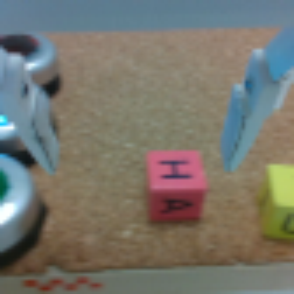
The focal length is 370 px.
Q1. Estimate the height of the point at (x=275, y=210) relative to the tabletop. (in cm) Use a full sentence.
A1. Measured up from the tabletop, the point at (x=275, y=210) is at 2.8 cm.

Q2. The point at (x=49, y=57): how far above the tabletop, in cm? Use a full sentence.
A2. Relative to the tabletop, the height of the point at (x=49, y=57) is 3.6 cm.

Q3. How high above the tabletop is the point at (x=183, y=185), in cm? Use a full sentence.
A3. Relative to the tabletop, the height of the point at (x=183, y=185) is 3.4 cm.

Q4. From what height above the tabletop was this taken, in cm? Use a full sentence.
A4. The lens's height over the tabletop is 21.5 cm.

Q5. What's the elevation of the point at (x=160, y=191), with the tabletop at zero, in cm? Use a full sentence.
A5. The point at (x=160, y=191) is 3.2 cm above the tabletop.

